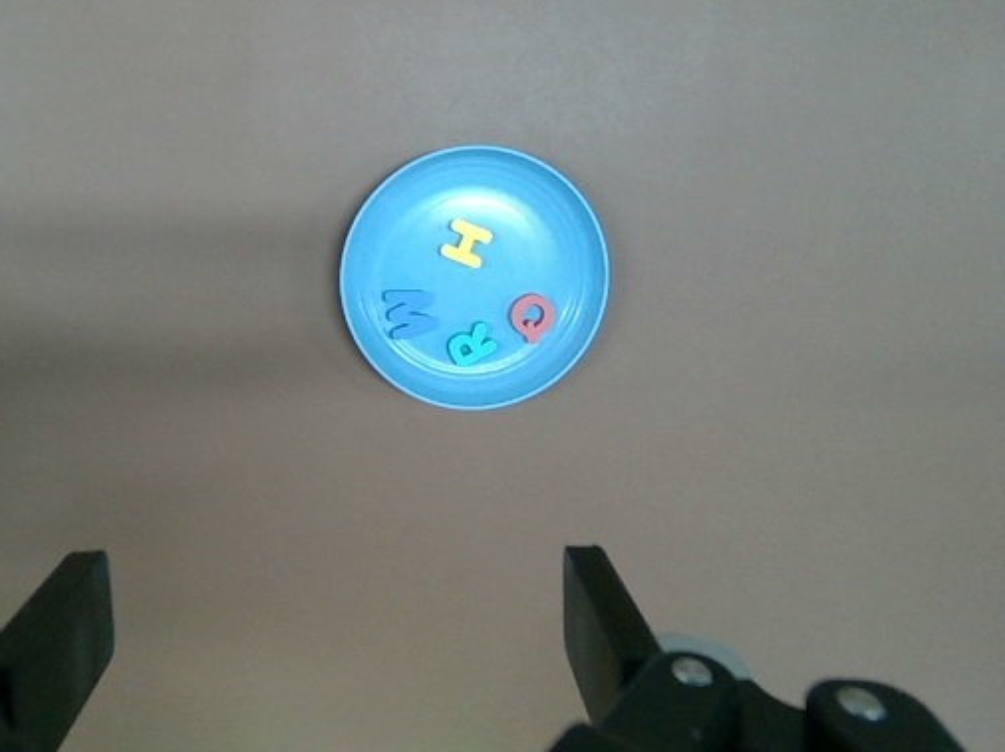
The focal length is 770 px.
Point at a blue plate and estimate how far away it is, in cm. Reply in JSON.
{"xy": [475, 266], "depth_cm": 57.8}
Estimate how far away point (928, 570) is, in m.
0.635
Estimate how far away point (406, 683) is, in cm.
64.5
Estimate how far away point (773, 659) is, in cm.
64.8
